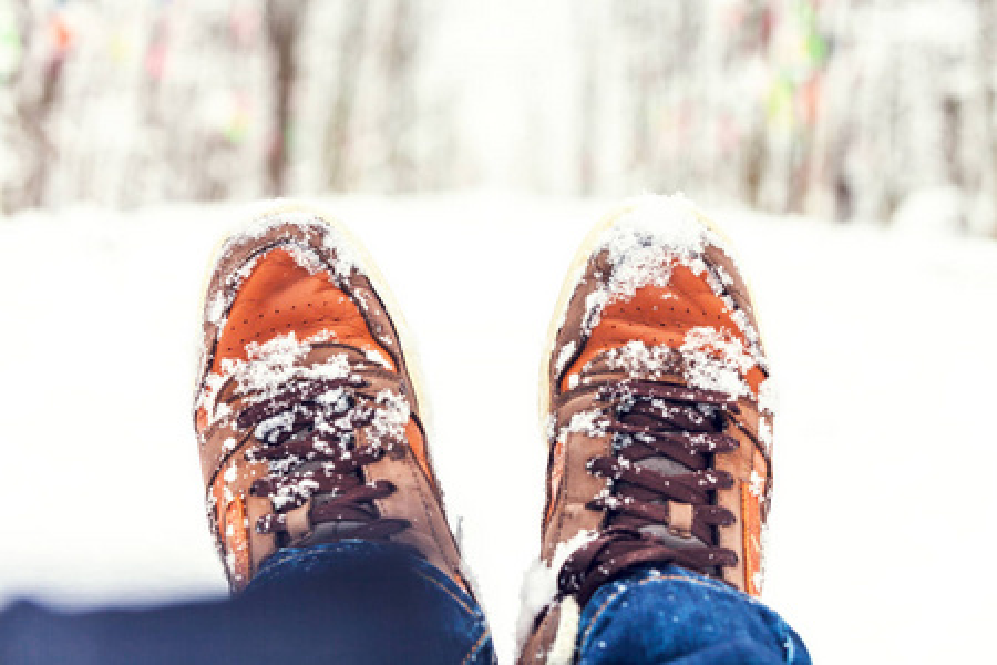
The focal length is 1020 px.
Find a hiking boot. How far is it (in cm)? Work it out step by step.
Location: (311, 404)
Opposite edges: (266, 218), (342, 537)
Apparent size = sqrt((342 - 266)^2 + (537 - 218)^2) = 328 px
True size: about 16.0 cm
Depth = focal length * true size / apparent size = 1020 * 16.0 / 328 = 49.8 cm
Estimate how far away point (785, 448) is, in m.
0.54
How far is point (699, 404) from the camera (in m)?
0.50
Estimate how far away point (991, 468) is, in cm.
53.4
